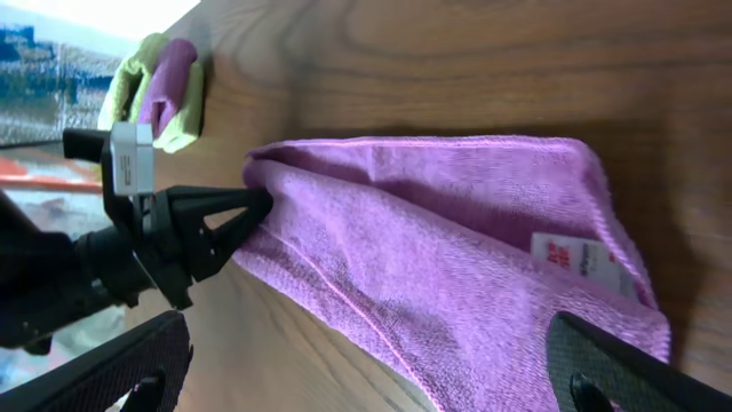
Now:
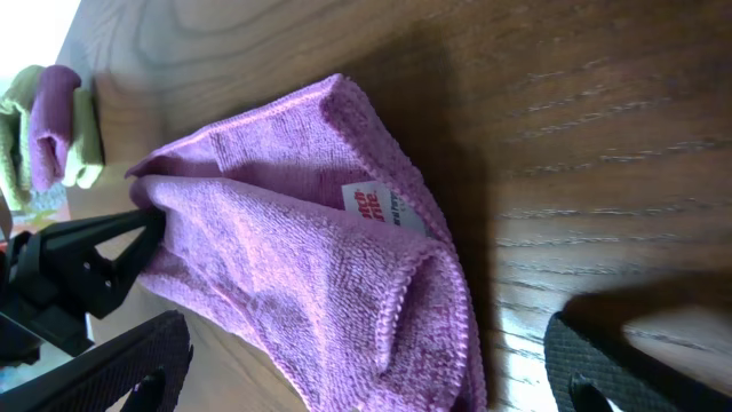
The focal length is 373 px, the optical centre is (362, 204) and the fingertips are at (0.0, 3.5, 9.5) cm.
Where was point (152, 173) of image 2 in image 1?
[272, 159]
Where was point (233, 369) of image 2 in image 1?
[314, 365]
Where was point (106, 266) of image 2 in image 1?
[210, 234]
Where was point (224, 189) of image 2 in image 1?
[384, 201]
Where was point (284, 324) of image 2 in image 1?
[426, 339]
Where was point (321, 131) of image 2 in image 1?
[510, 175]
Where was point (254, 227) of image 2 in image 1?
[423, 245]
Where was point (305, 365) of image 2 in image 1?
[448, 383]
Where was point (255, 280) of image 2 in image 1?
[386, 289]
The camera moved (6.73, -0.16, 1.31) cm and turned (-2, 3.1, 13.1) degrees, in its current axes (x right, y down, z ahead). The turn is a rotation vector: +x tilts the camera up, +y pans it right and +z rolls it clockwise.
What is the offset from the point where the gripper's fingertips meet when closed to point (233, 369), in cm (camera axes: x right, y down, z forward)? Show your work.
Same point in image 1: (314, 365)
Lens distortion: small
With the camera's turn undone = (314, 365) rotated by (2, -3.1, -13.1) degrees = (330, 360)
Parallax in x = 330 − 233 = 97 px
Pixels from centre = 330 − 362 = -32 px
Depth = (focal length × move right − pixels from centre × move ahead) / parallax = (373 × 6.73 − (-32) × 1.31) / 97 = (2510.29 − (-41.92)) / 97 = 2552.21 / 97 = 26.3 cm
Right of the camera ≈ -9.2 cm
Down from the camera ≈ 11.8 cm
Offset = (right, down, depth) − fingertips = (-9.2, 11.8, 26.3) − (0.0, 3.5, 9.5) = (-9.2, 8.3, 16.8) cm
Between the fingers? no
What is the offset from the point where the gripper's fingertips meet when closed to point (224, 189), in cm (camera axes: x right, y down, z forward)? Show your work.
Same point in image 1: (384, 201)
Lens distortion: small
With the camera's turn undone = (384, 201) rotated by (2, -3.1, -13.1) degrees = (361, 185)
Parallax in x = 361 − 224 = 137 px
Pixels from centre = 361 − 362 = -1 px
Depth = (focal length × move right − pixels from centre × move ahead) / parallax = (373 × 6.73 − (-1) × 1.31) / 137 = (2510.29 − (-1.31)) / 137 = 2511.6 / 137 = 18.3 cm
Right of the camera = (x − centre x) × depth / focal length = (224 − 362) × 18.3 / 373 = -6.8 cm
Down from the camera = (y − centre y) × depth / focal length = (189 − 204) × 18.3 / 373 = -0.7 cm
Offset = (right, down, depth) − fingertips = (-6.8, -0.7, 18.3) − (0.0, 3.5, 9.5) = (-6.8, -4.2, 8.8) cm
Between the fingers? no
